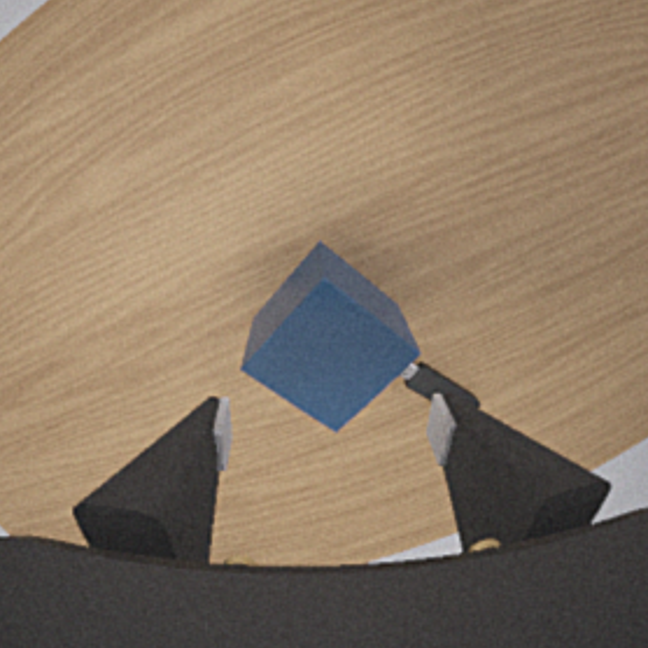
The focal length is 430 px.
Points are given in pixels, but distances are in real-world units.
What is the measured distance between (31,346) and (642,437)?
0.379m

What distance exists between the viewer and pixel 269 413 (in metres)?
0.209

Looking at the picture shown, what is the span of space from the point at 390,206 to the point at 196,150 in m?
0.080

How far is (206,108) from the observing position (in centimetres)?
14.7

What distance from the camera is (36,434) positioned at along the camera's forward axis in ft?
0.707

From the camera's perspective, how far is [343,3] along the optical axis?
13.1 centimetres

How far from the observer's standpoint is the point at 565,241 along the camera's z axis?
17.6 centimetres

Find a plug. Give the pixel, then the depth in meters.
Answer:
(434, 381), 0.196 meters

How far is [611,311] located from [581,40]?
133 mm

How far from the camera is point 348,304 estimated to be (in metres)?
0.137

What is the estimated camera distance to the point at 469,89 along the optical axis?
14.7 centimetres

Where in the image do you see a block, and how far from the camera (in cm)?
[327, 341], 14.2 cm

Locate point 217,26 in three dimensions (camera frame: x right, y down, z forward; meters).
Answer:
(-0.039, -0.111, 0.133)

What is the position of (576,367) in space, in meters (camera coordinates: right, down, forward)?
(0.136, 0.026, 0.207)

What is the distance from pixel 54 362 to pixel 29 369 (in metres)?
0.020

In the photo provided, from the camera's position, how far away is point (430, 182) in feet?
0.536
